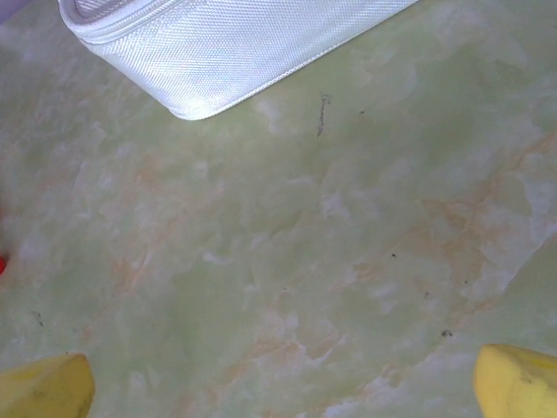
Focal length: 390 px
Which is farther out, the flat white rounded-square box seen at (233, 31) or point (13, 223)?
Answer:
Point (13, 223) lies farther out.
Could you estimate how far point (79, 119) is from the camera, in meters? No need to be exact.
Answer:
It's roughly 0.33 m from the lens.
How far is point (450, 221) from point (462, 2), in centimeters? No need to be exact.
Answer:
Just about 12 cm.
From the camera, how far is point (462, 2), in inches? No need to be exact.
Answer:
It's roughly 8 in from the lens.
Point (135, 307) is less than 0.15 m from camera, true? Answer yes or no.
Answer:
No
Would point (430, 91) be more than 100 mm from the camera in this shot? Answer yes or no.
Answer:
Yes
